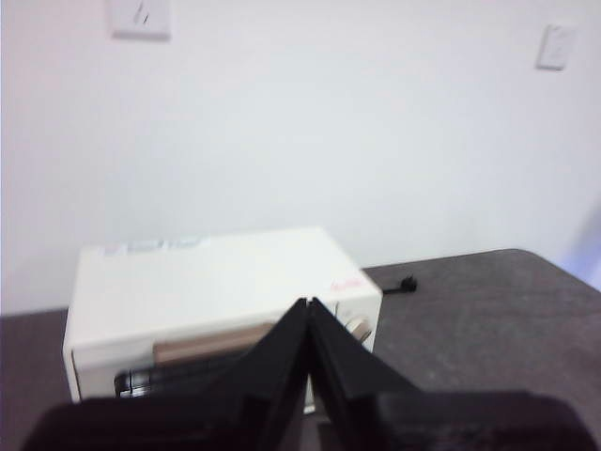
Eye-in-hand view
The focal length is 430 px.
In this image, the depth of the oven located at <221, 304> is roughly 49.0 cm.
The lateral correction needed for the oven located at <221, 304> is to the left.
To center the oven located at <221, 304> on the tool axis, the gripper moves 10.0 cm left and 18.5 cm down.
